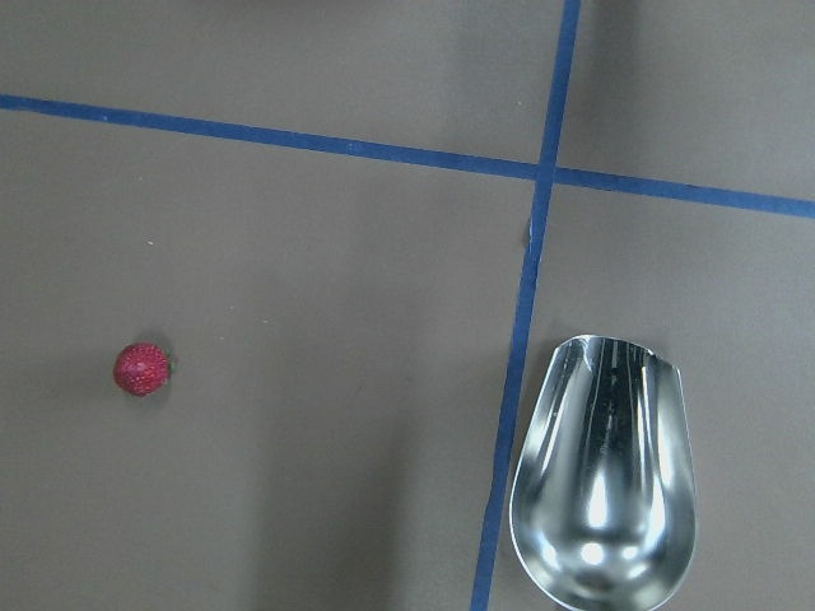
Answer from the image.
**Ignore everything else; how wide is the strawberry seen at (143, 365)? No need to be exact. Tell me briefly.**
I'd say 30 millimetres.

